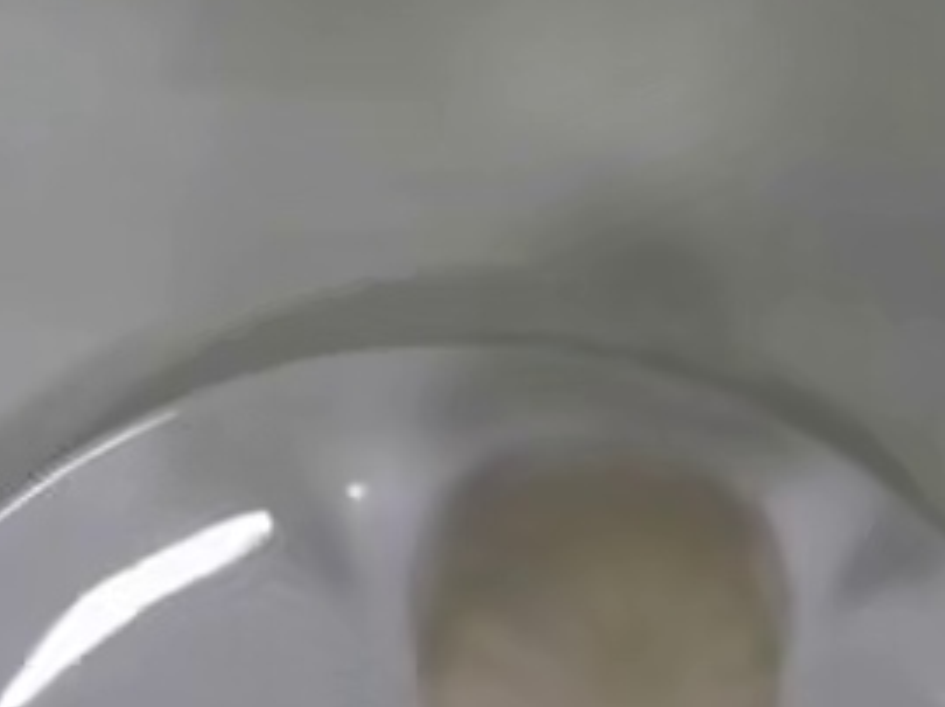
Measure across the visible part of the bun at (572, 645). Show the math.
True size ~ 8.7 cm
Opposite edges: (414, 645), (789, 645)
Apparent size = 789 - 414 = 375 px
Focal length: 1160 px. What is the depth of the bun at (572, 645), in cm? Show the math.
Depth = focal length * true size / apparent size = 1160 * 8.7 / 375 = 26.9 cm
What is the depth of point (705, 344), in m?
0.282
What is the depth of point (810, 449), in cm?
26.6
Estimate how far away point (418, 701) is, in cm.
26.6
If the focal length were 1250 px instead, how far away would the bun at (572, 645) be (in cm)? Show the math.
Depth = focal length * true size / apparent size = 1250 * 8.7 / 375 = 29.0 cm
